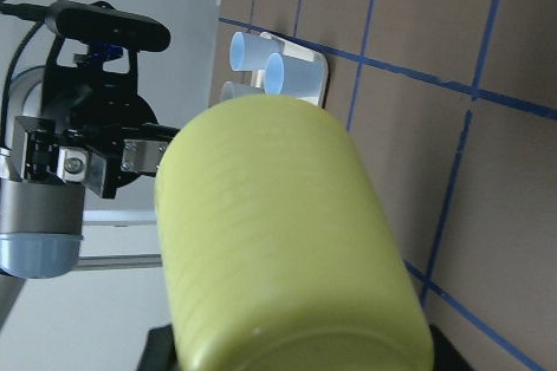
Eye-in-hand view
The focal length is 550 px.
the cup near 250,51 grip opening (centimeters): 6.8
the cup near 250,51 distance from lens (centimeters): 105.2
the cup near 250,51 len (centimeters): 10.2
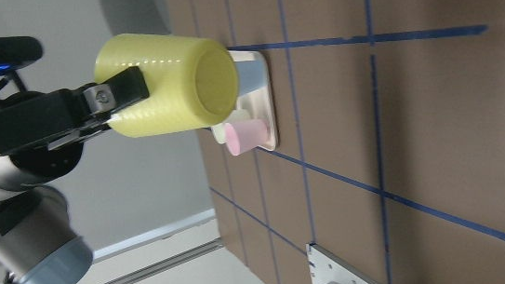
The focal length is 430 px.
the cup near 245,134 distance from lens (centimeters): 96.5
